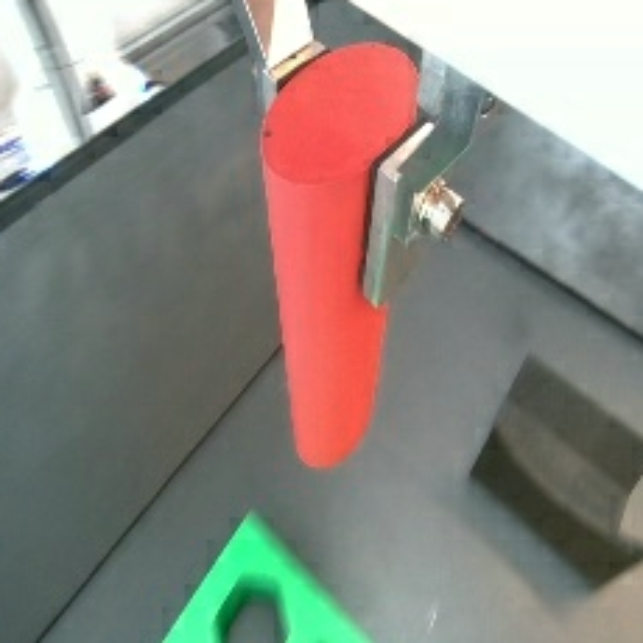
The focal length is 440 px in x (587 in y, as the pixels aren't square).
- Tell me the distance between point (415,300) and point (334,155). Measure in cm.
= 40.9
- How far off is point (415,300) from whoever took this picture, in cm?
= 51.4
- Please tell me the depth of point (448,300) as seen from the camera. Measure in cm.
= 51.5
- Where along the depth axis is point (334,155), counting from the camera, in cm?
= 11.8
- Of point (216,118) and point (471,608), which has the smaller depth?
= point (471,608)
